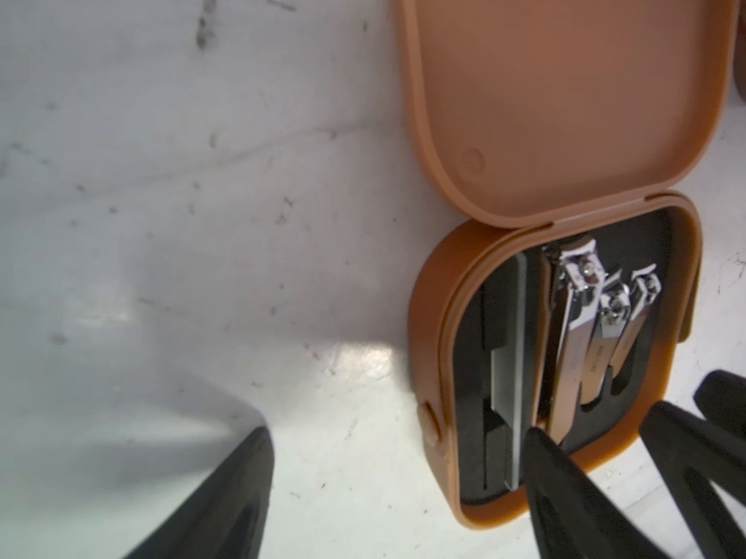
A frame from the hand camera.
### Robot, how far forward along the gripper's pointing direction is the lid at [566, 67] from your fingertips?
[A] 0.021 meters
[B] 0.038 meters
[B] 0.038 meters

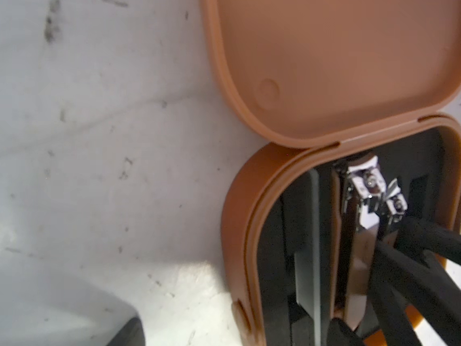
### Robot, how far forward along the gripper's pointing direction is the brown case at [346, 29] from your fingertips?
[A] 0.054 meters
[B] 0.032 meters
[B] 0.032 meters

